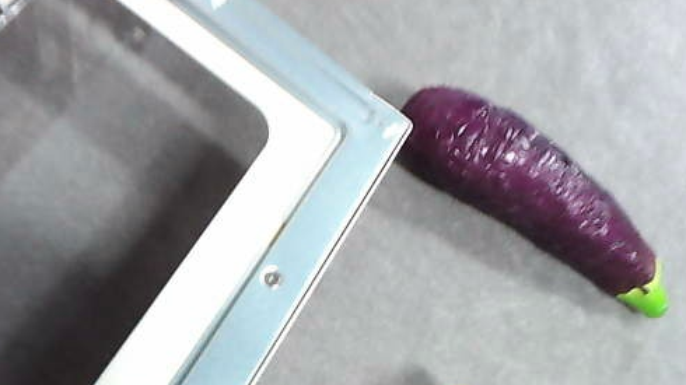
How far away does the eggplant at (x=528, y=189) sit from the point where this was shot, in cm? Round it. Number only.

29

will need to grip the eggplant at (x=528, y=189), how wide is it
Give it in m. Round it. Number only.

0.04

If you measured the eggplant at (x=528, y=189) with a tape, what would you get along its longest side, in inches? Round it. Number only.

6

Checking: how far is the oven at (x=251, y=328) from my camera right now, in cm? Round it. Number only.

21

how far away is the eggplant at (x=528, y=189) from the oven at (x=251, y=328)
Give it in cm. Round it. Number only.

15

